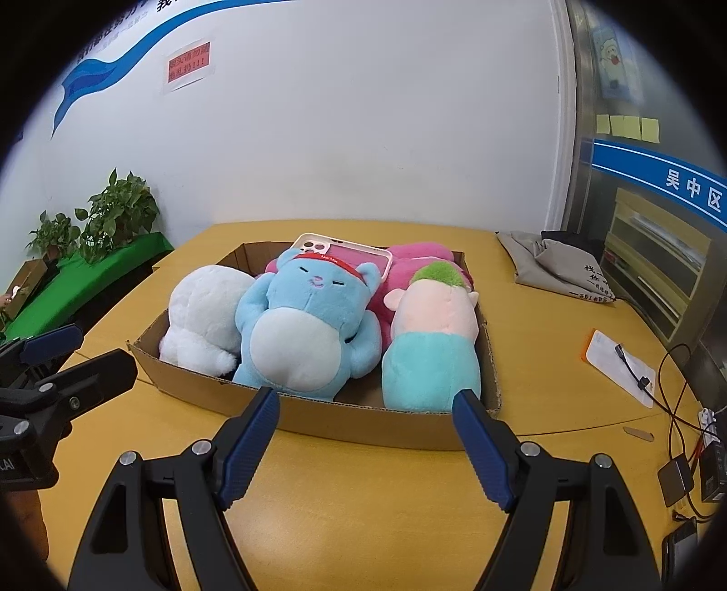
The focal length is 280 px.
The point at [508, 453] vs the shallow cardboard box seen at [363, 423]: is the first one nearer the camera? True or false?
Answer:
true
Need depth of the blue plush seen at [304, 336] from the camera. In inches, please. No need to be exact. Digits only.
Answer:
11
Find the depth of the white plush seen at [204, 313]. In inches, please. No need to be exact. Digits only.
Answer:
12
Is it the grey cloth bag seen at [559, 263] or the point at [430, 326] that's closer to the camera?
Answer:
point at [430, 326]
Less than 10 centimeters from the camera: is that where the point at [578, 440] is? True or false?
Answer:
false
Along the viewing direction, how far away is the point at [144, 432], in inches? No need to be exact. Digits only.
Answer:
10
